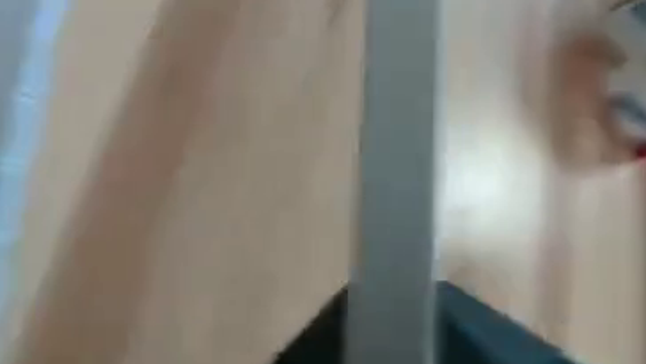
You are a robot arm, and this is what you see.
[request] dist point (116,164) to the strip at (389,253)?
[reply] 116 mm
[request] Depth of point (116,164) from the viewer?
[reply] 164 mm
[request] The strip at (389,253) — depth?
[reply] 71 mm
[request] Can you tell how far point (125,103) is from the camera?
[reply] 170 mm
